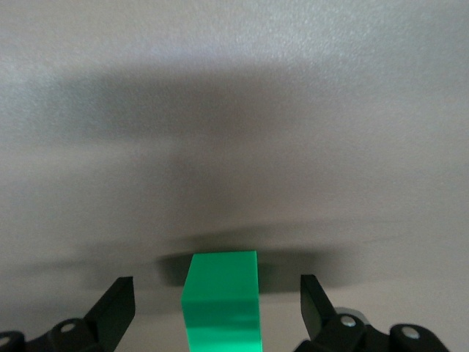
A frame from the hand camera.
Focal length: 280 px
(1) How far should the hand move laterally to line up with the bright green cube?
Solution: Measured left/right from the fingertips, the bright green cube sits 4 mm right.
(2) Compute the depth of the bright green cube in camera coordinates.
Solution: The distance from the camera to the bright green cube is 122 mm.
